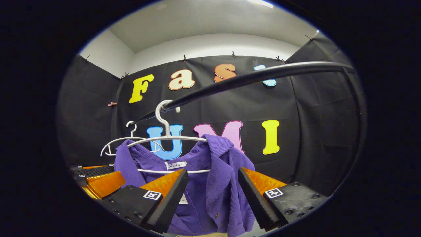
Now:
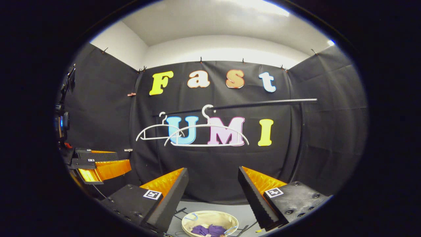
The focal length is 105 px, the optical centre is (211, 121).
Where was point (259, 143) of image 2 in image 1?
[264, 151]
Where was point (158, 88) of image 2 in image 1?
[137, 95]
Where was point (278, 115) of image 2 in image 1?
[283, 113]
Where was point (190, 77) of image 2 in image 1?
[172, 78]
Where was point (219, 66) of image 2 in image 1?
[206, 62]
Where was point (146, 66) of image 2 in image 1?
[128, 72]
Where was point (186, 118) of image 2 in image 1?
[169, 128]
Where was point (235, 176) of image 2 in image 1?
hidden
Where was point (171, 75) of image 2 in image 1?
[151, 79]
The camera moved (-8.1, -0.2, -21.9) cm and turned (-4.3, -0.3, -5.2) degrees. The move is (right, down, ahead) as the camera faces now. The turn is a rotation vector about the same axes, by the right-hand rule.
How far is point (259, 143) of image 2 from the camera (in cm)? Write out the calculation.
Match in image 1: (264, 151)
Lens distortion: too large to triangulate
Depth ≈ 91.0 cm
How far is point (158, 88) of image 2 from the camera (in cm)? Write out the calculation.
Match in image 1: (137, 95)
Lens distortion: too large to triangulate
Depth ≈ 100.2 cm
